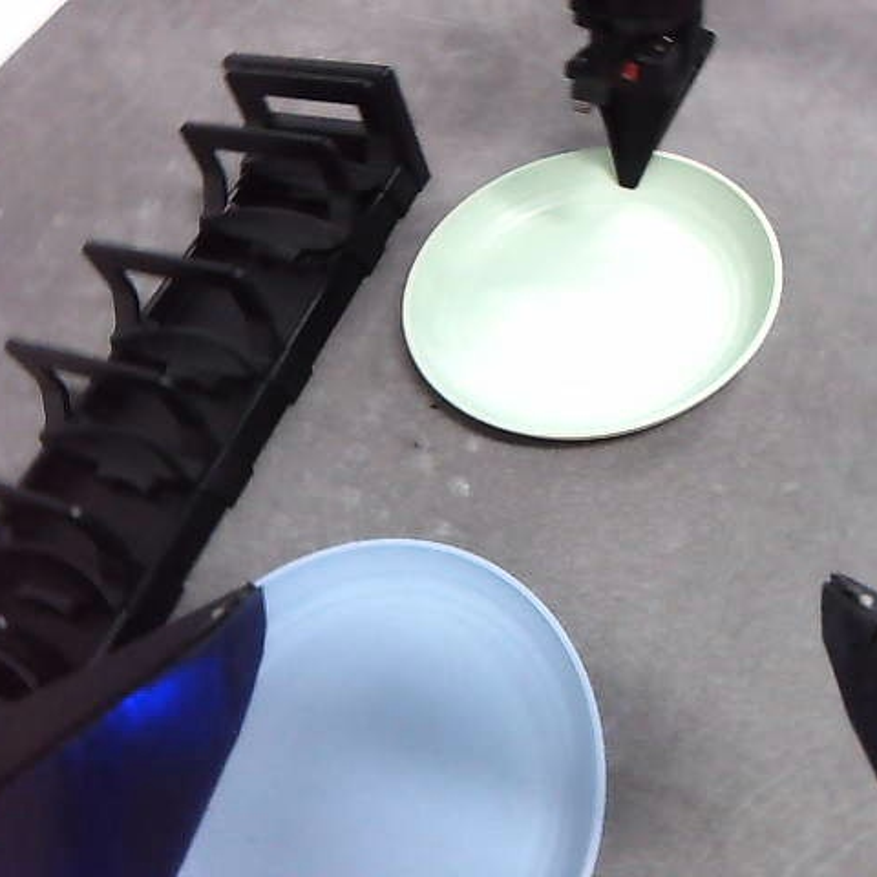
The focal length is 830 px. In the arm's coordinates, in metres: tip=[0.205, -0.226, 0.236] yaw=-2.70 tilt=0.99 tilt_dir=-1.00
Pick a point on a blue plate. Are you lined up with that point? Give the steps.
Blue plate: pixel (406, 722)
Spot straight below the gripper: (665, 850)
Offset right in the image ~ -0.103 m
Offset up in the image ~ 0.051 m
Image right, in the arm's axes = (cos(yaw), sin(yaw)) = (cos(-2.70), sin(-2.70)) = (-0.904, -0.427)
Image up, in the arm's axes = (-sin(yaw), cos(yaw)) = (0.427, -0.904)
Move = offset right * image right + offset up * image up = -0.103 * (-0.904, -0.427) + 0.051 * (0.427, -0.904) = (0.115, -0.002) m
Goal = tip + move = (0.205, -0.226) + (0.115, -0.002) = (0.320, -0.228) m
Distance to move = sqrt(0.115**2 + (-0.002)**2) = 0.115 m
Lined up (within 0.02 m)? 0.115 >= 0.02, so no
